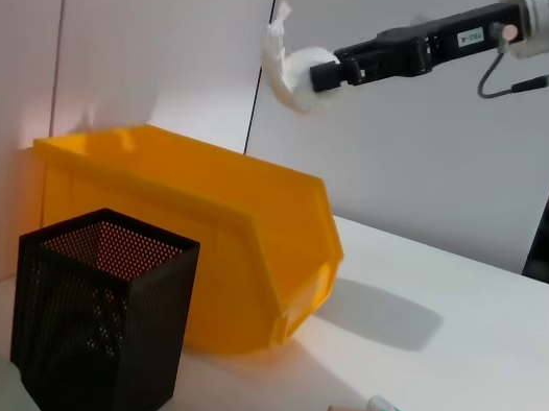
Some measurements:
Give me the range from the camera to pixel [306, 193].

54.4 centimetres.

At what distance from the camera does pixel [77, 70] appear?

Looks like 52.5 centimetres.

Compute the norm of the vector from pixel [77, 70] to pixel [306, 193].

Around 21.3 centimetres, point to point.

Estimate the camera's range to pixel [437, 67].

Close to 80.1 centimetres.

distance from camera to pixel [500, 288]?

Roughly 72.9 centimetres from the viewpoint.

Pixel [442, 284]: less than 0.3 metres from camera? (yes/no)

No

